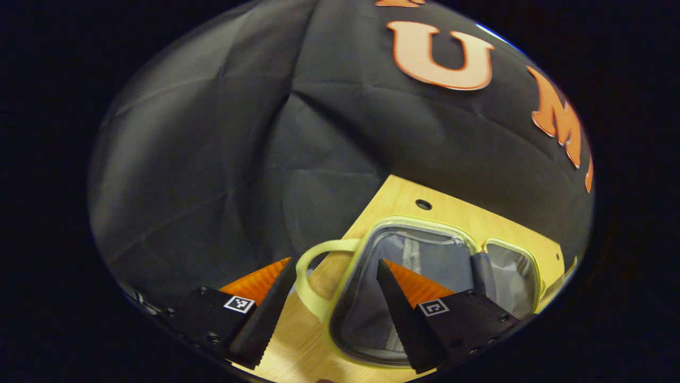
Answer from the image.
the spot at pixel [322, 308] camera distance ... 0.135 metres.
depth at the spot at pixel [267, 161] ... 0.482 metres.
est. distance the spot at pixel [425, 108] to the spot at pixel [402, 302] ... 0.478 metres.
